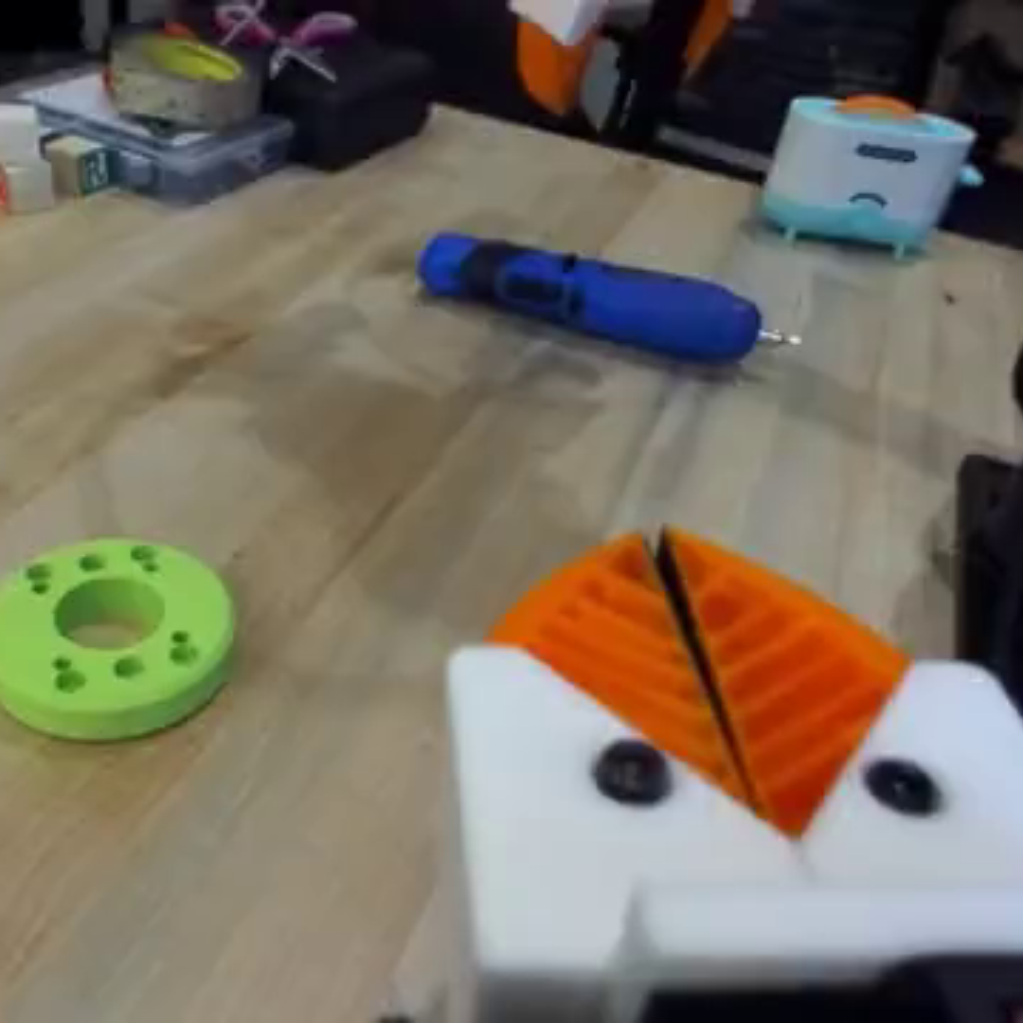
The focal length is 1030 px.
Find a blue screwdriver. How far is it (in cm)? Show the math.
Pixel: (652, 311)
Opposite edges: (422, 267), (796, 340)
Size in the image = sqrt((796 - 422)^2 + (340 - 267)^2) = 381 px
True size: about 24.2 cm
Distance from the camera = focal length * true size / size in the image = 1030 * 24.2 / 381 = 65.4 cm
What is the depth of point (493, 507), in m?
0.480
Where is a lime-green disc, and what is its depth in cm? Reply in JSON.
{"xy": [109, 623], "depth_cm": 38.9}
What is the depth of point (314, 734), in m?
0.360
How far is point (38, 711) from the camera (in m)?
0.337
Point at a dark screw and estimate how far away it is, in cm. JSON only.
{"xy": [632, 777], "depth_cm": 10.9}
